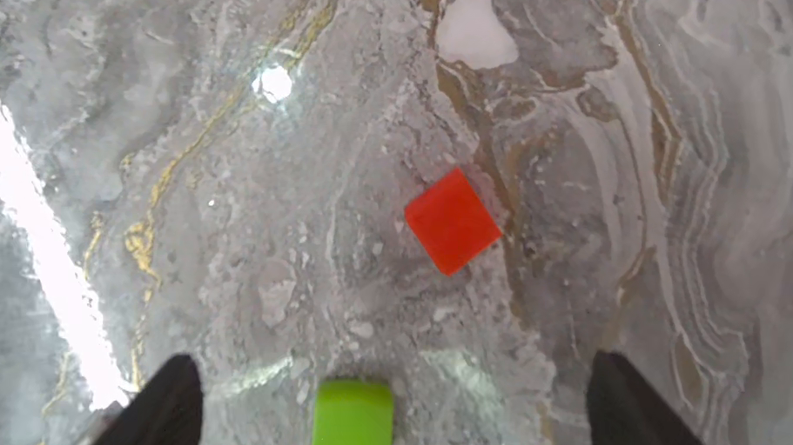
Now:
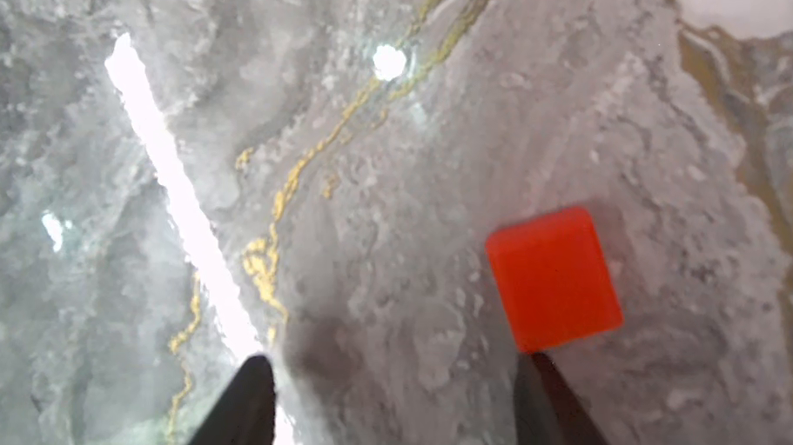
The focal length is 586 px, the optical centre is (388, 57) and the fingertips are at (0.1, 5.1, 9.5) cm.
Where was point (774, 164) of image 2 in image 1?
[497, 151]
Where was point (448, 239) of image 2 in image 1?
[284, 213]
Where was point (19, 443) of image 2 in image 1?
out of view
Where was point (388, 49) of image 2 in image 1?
[240, 77]
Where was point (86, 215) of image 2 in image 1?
out of view
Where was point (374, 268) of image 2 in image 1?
[229, 238]
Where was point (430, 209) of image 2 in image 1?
[270, 192]
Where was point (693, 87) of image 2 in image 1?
[446, 101]
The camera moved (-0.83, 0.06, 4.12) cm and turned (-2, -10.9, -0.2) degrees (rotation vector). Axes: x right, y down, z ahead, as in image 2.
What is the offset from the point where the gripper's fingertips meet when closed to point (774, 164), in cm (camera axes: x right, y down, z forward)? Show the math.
In image 1: (497, 151)
Lens distortion: small
Corrected for the turn = (497, 151) rotated by (2, 10.9, 0.2) degrees = (617, 135)
Shift in x = 617 - 774 = -157 px
Pixels from centre = 617 - 388 = 229 px
Depth = (focal length * move right - pixels from centre * move ahead) / shift = (586 * (-0.83) - 229 * 4.12) / (-157) = (-486.38 - 943.48) / (-157) = -1429.86 / (-157) = 9.1 cm
Right of the camera = (x - centre x) * depth / focal length = (774 - 388) * 9.1 / 586 = 6.0 cm
Down from the camera = (y - centre y) * depth / focal length = (164 - 57) * 9.1 / 586 = 1.7 cm
From the fingertips = (right, down, depth) - fingertips = (6.0, 1.7, 9.1) - (0.1, 5.1, 9.5) = (5.9, -3.4, -0.4) cm
Between the fingers? no
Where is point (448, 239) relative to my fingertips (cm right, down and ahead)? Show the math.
In image 1: (284, 213)
Lens distortion: small
Corrected for the turn = (284, 213) rotated by (2, 10.9, 0.2) degrees = (396, 189)
Shift in x = 396 - 448 = -52 px
Pixels from centre = 396 - 388 = 8 px
Depth = (focal length * move right - pixels from centre * move ahead) / shift = (586 * (-0.83) - 8 * 4.12) / (-52) = (-486.38 - 32.96) / (-52) = -519.34 / (-52) = 10.0 cm
Right of the camera ~ 1.0 cm
Down from the camera ~ 2.9 cm
From the fingertips = (right, down, depth) - fingertips = (1.0, 2.9, 10.0) - (0.1, 5.1, 9.5) = (0.9, -2.2, 0.5) cm
Between the fingers? maybe
